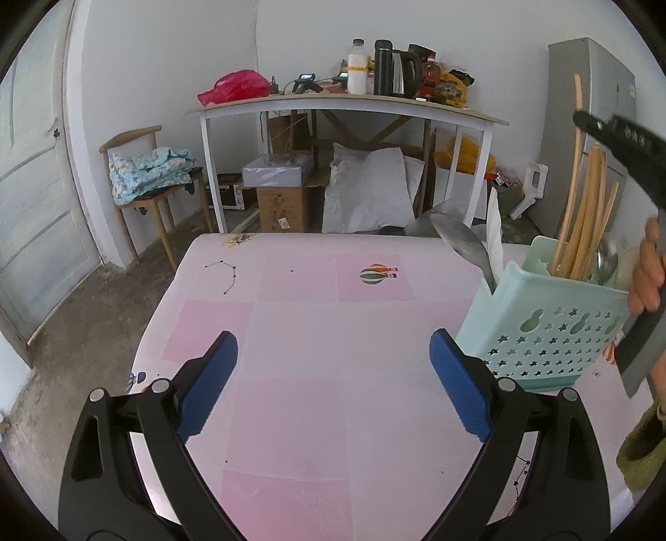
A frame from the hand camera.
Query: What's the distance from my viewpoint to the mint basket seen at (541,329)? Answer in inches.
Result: About 5.5 in.
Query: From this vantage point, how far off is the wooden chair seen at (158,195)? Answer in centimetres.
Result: About 85.9 cm.
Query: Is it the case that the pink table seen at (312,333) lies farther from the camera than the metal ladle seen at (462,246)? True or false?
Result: True.
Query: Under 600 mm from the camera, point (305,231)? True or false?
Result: False.
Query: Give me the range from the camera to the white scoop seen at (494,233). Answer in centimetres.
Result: About 14.7 cm.
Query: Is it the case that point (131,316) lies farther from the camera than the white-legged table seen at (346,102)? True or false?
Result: True.
